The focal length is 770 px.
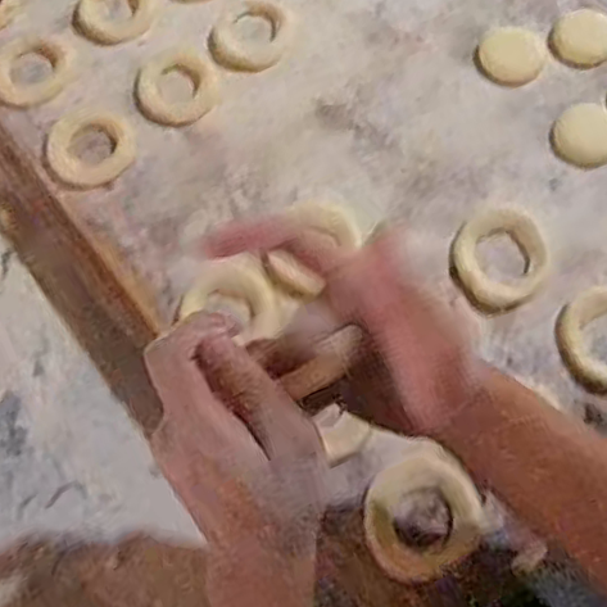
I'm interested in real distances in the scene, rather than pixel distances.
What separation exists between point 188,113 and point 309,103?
9.4cm

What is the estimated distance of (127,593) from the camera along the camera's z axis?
0.534 meters

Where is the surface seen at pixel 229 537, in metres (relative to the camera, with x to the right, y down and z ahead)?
(-0.033, 0.100, 0.353)

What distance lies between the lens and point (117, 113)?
57.3cm

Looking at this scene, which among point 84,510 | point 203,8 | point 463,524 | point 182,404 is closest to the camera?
point 182,404

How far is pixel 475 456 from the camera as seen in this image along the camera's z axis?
0.408 m

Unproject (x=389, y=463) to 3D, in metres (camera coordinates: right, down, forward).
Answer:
(0.054, 0.099, 0.509)

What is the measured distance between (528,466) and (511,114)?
286mm

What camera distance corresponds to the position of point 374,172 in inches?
22.27

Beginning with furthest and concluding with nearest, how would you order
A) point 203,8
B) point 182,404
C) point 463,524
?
point 203,8 → point 463,524 → point 182,404

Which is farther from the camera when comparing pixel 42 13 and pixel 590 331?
pixel 42 13

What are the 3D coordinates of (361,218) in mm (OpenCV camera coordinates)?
(41, -61, 550)

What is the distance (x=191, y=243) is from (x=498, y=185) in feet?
0.743

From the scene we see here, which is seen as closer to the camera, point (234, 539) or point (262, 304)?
point (234, 539)

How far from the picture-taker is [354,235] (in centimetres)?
54.6

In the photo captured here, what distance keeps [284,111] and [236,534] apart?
0.335m

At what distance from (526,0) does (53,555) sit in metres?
0.542

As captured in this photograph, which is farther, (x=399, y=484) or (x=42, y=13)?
(x=42, y=13)

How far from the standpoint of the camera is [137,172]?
1.846 ft

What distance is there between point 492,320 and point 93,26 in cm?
38.4

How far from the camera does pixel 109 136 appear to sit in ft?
1.862

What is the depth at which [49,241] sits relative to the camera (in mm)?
604

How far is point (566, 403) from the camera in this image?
1.707ft
